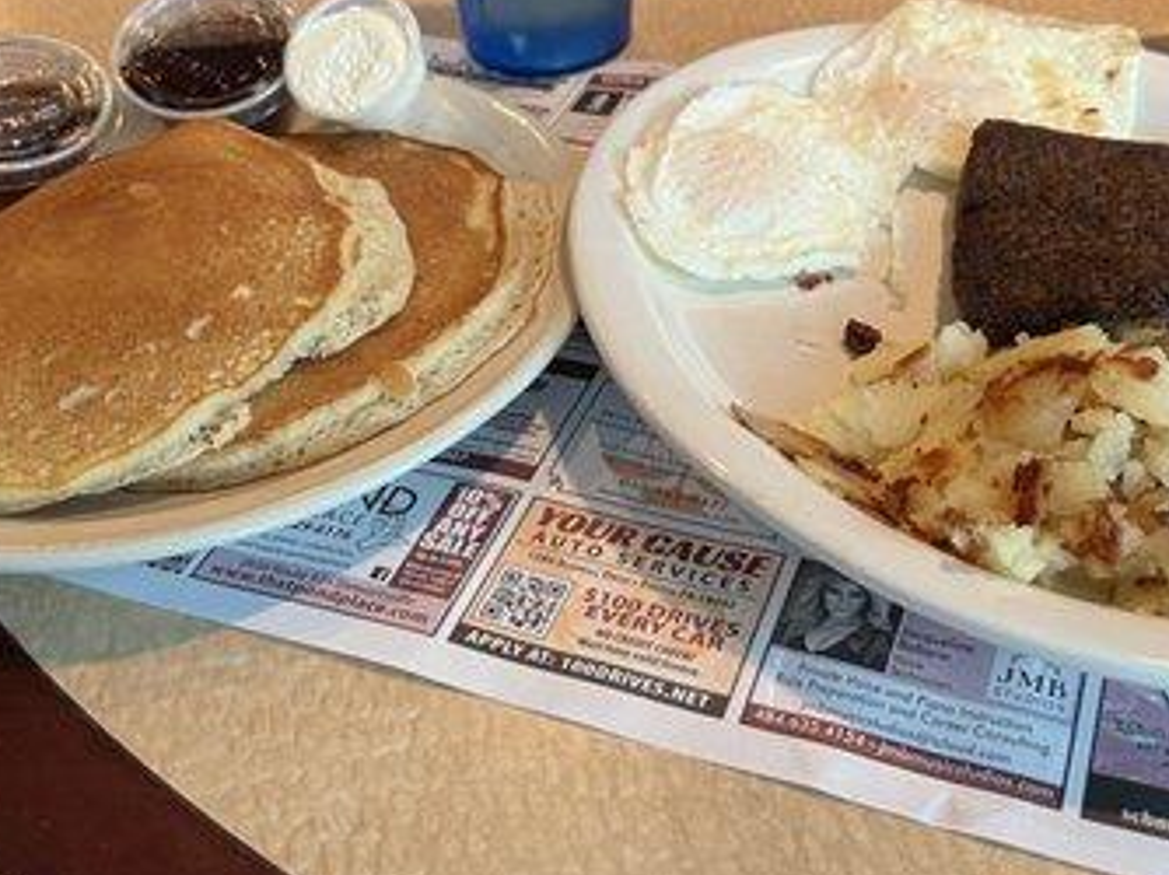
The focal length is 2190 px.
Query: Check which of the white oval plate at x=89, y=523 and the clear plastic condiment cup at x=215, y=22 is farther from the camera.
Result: The clear plastic condiment cup.
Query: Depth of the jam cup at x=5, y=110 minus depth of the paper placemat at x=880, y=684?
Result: 14.4 cm.
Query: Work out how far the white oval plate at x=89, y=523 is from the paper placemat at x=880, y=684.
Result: 19.6 cm.
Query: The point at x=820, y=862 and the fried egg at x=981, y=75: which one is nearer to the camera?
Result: The point at x=820, y=862.
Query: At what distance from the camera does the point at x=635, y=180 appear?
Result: 61.0 cm.
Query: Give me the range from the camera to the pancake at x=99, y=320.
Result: 55.2 cm.
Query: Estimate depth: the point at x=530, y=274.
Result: 60.0 cm.
